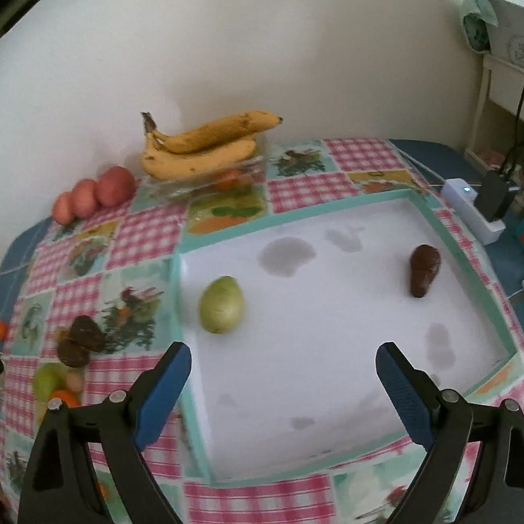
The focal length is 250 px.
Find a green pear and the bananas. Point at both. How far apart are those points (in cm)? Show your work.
Green pear: at (221, 305), depth ~ 19.9 cm
Bananas: at (206, 145), depth ~ 31.8 cm
Difference in the image plane ~ 22.6 cm
Depth difference = 31.8 - 19.9 = 11.9 cm
Total distance = sqrt(difference in the image plane**2 + depth difference**2) = sqrt(22.6**2 + 11.9**2) = 25.5 cm
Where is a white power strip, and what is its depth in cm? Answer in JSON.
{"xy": [470, 210], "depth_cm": 26.7}
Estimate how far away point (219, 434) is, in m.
0.170
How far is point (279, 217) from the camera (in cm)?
26.6
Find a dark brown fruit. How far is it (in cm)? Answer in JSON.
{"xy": [424, 269], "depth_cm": 21.1}
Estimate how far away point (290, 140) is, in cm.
43.1
